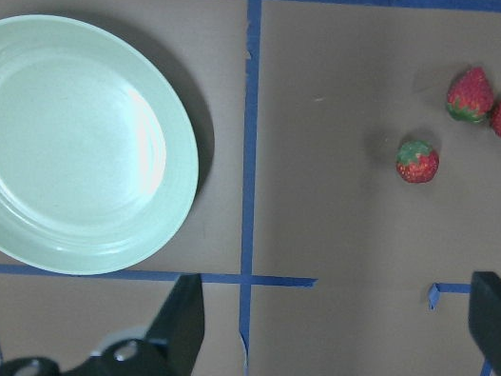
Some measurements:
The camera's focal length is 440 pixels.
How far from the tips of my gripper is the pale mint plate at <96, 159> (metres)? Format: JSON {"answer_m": 0.256}
